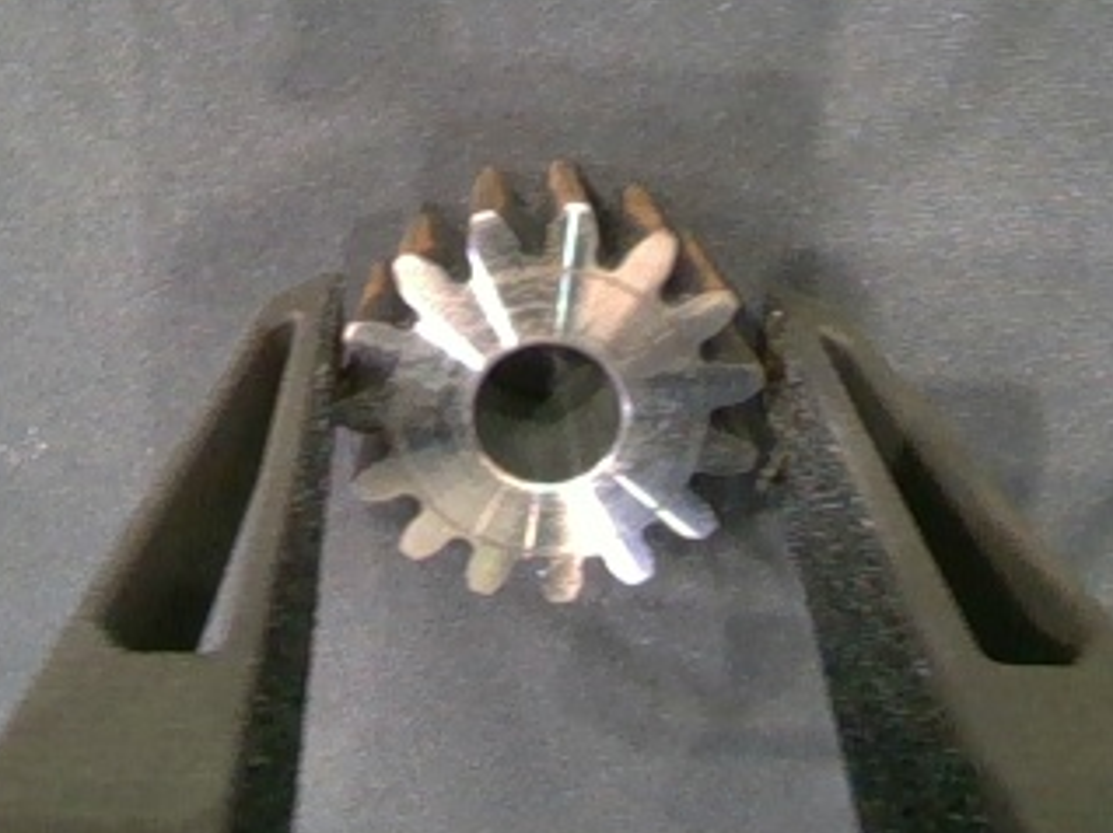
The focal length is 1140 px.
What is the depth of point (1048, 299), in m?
0.134
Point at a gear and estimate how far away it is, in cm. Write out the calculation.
Position in the image: (551, 386)
Edges: (400, 500), (708, 269)
Apparent size = sqrt((708 - 400)^2 + (500 - 269)^2) = 385 px
True size: about 3.9 cm
Depth = focal length * true size / apparent size = 1140 * 3.9 / 385 = 11.5 cm
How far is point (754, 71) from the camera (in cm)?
12.6
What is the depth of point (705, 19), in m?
0.125
